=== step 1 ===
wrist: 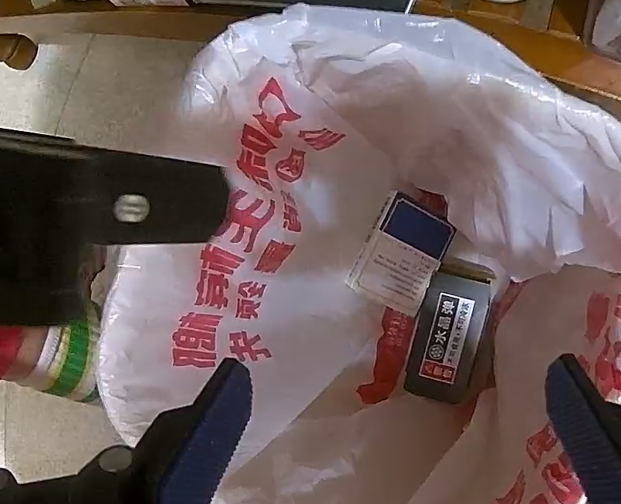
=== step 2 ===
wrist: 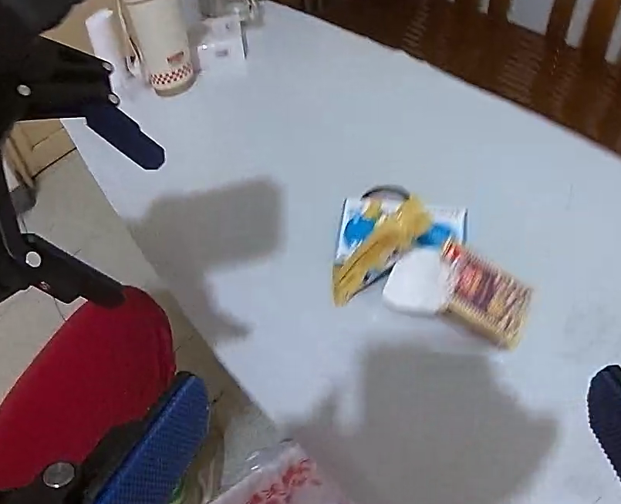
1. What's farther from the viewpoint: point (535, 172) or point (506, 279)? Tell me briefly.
Point (535, 172).
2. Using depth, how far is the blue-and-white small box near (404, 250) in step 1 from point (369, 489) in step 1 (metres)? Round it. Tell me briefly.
Roughly 0.20 m in a straight line.
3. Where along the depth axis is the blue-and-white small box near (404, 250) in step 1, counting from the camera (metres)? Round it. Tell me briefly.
0.36 m from the camera.
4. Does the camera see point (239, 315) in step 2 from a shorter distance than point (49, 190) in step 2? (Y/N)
Y
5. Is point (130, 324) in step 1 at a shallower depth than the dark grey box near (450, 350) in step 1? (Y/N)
Y
